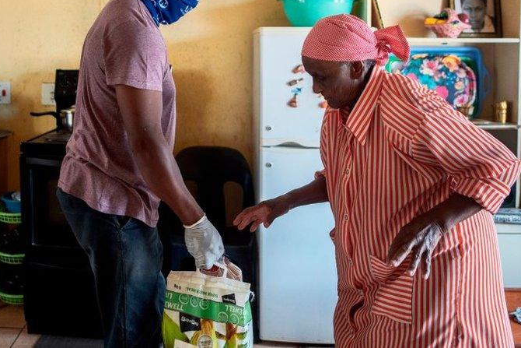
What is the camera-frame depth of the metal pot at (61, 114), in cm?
335.4
